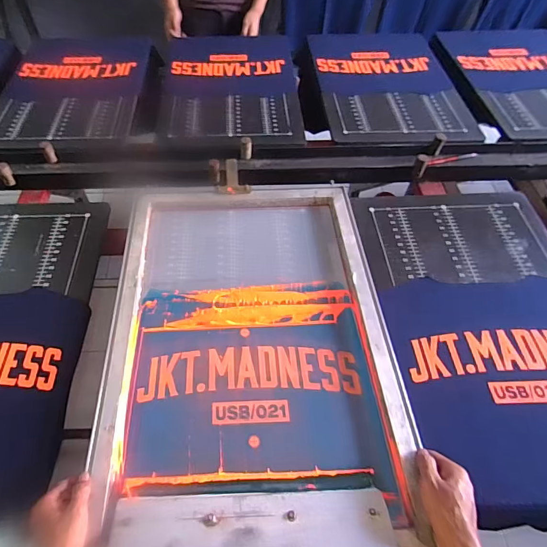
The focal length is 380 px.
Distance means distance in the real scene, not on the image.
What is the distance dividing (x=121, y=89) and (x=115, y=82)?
42 millimetres

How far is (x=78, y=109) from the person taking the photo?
100.8 centimetres

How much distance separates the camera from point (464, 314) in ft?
2.374

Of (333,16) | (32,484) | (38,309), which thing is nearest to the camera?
(32,484)

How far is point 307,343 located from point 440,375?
0.733 ft

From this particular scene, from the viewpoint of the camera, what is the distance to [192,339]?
657mm

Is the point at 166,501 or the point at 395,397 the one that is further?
the point at 395,397

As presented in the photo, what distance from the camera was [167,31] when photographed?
136.4 centimetres

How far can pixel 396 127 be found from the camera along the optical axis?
1033 millimetres

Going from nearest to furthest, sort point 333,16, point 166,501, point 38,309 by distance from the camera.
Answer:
point 166,501
point 38,309
point 333,16

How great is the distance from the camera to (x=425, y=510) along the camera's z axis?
1.688ft

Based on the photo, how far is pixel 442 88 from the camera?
115.5 centimetres

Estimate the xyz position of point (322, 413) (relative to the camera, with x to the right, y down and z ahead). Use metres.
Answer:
(0.071, 0.212, 0.606)

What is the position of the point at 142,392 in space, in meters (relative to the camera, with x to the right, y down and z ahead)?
(-0.210, 0.187, 0.598)

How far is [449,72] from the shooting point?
1205mm

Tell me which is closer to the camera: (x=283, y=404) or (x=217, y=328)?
(x=283, y=404)

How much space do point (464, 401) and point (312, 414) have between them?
0.280 metres

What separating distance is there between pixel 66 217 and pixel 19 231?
0.096 metres

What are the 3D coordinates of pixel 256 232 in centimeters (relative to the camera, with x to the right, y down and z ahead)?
(-4.0, -8.7, 80.5)

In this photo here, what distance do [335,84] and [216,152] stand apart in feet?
1.419

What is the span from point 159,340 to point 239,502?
0.907 ft

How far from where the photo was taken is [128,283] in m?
0.680

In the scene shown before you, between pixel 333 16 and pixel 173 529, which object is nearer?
pixel 173 529
